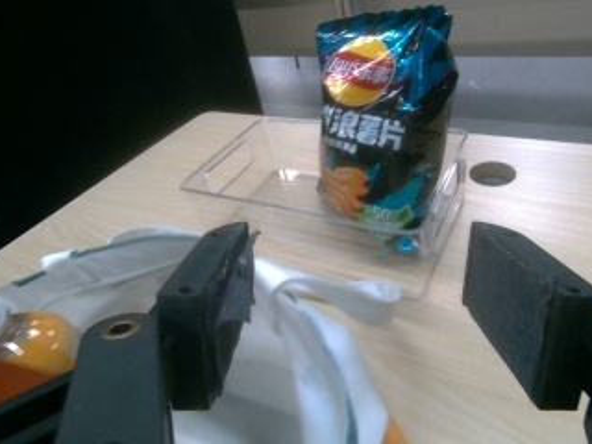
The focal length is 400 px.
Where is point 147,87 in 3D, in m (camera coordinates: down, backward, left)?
(-0.492, -1.509, 0.543)

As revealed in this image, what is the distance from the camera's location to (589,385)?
0.065m

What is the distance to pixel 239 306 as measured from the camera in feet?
0.286

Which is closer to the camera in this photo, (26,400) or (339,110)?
(26,400)

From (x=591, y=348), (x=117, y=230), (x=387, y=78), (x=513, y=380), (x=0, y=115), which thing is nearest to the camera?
(x=591, y=348)

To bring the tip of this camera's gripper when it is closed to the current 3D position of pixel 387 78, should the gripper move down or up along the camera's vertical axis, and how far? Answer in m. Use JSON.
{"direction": "up", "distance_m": 0.121}

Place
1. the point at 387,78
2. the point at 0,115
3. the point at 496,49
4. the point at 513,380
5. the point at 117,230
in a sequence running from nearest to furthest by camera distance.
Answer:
the point at 513,380 → the point at 387,78 → the point at 117,230 → the point at 0,115 → the point at 496,49

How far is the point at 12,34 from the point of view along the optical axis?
116.3 cm

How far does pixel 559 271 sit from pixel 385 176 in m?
0.267

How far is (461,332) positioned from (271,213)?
7.89 inches

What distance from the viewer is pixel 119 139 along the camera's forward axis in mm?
1467

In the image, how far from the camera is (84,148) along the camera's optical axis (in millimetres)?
1377

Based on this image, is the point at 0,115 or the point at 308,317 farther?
the point at 0,115

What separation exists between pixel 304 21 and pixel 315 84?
2.328ft

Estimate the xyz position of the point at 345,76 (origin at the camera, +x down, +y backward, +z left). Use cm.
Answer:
(-12.0, -33.0, -4.1)

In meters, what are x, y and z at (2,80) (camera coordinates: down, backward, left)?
(-0.393, -1.164, 0.811)

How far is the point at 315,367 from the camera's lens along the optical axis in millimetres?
175

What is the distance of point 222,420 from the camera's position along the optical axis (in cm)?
29.0

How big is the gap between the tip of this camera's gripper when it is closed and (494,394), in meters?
0.223

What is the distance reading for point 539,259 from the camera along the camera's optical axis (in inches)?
2.95

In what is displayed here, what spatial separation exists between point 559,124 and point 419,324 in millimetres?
1688

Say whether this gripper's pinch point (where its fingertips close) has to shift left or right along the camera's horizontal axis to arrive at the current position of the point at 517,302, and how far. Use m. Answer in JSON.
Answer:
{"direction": "right", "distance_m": 0.027}

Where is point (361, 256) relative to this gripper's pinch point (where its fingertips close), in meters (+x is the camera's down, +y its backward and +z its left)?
(0.027, -0.279, -0.048)

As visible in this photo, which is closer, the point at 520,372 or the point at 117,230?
the point at 520,372

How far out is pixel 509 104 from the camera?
70.74 inches

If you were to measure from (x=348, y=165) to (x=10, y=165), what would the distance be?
4.054ft

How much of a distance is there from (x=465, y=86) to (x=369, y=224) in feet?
6.609
